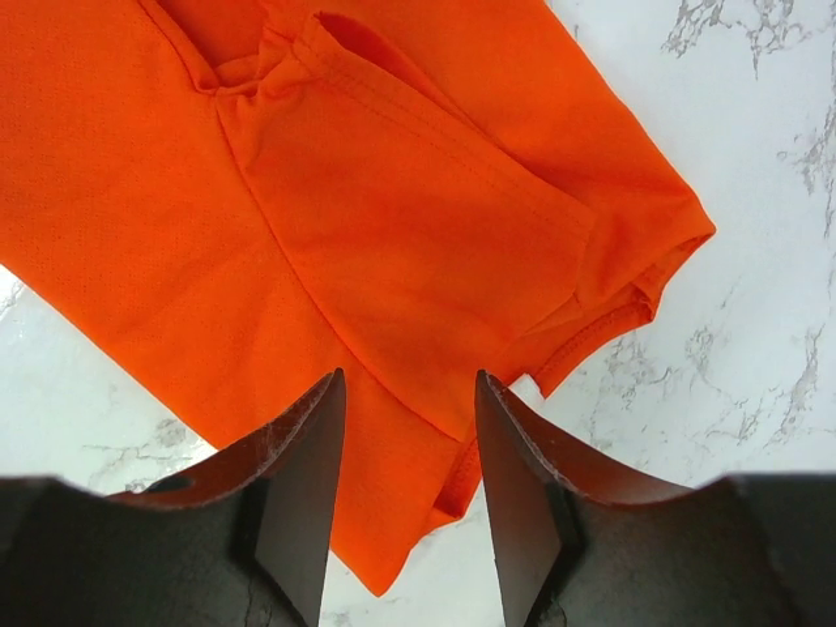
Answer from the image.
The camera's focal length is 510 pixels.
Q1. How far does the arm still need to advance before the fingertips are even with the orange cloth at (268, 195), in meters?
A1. 0.086 m

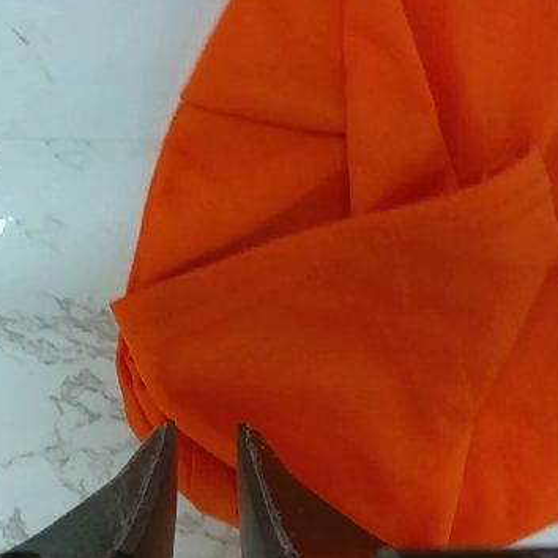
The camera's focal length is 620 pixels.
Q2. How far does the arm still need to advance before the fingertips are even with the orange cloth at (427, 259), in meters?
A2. 0.060 m

